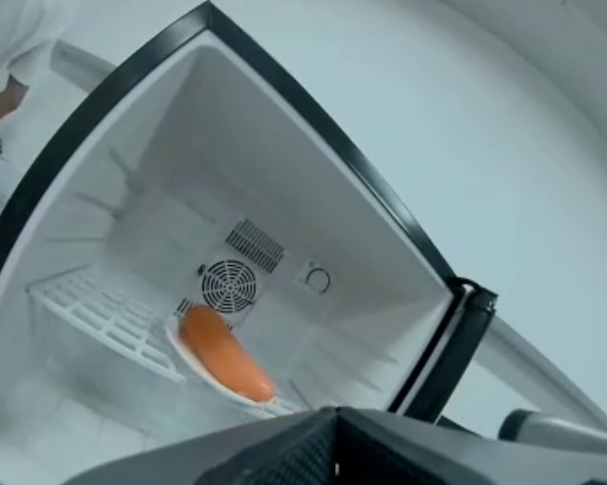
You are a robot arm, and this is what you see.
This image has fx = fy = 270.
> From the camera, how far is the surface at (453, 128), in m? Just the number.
1.022
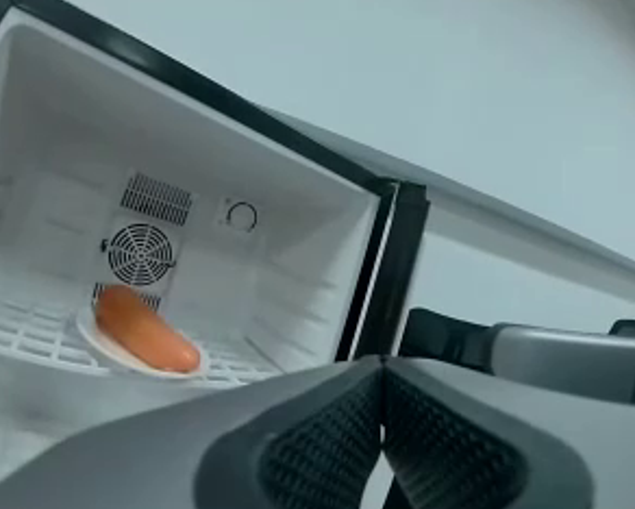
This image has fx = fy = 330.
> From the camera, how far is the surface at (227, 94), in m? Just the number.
0.249
